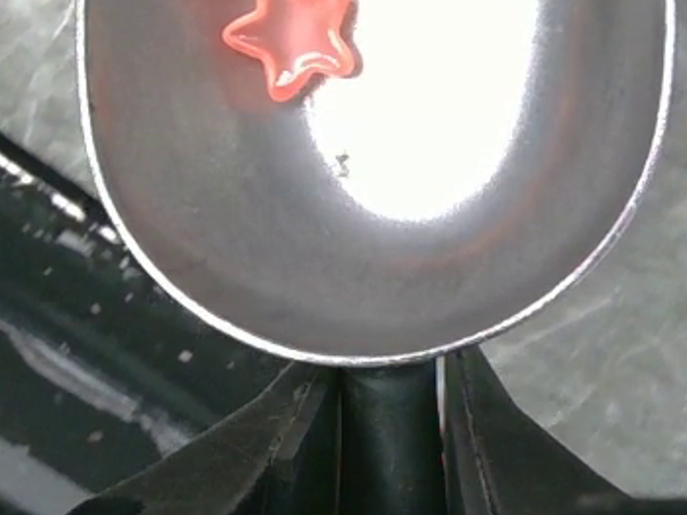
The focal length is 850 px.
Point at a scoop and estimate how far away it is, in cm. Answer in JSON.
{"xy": [364, 219], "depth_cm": 14.2}
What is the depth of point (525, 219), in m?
0.13
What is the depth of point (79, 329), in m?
0.35
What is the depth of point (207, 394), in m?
0.36
